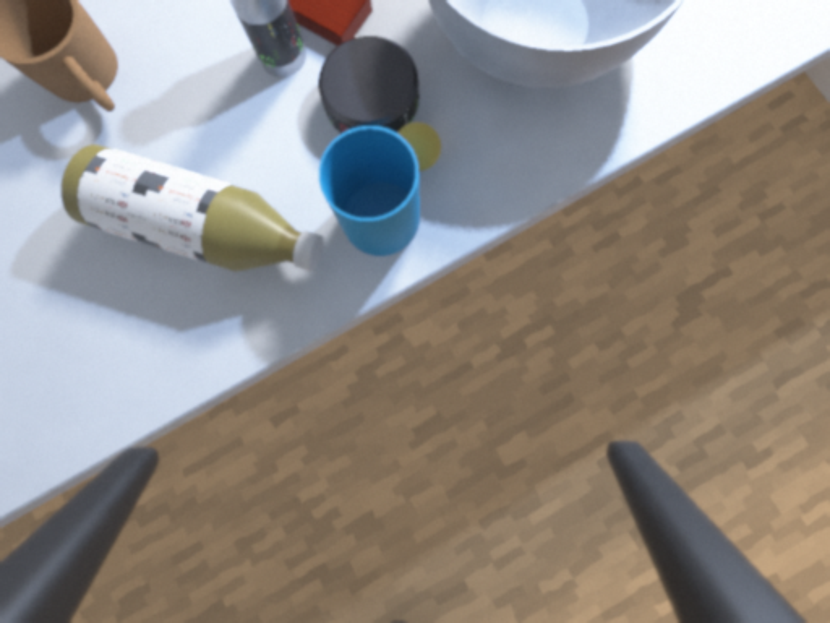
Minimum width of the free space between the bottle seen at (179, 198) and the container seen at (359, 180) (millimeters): 16
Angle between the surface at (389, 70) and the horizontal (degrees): 0
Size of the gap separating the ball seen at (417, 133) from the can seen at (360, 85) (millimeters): 6
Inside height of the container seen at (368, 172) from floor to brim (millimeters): 91
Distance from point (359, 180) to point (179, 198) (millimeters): 141
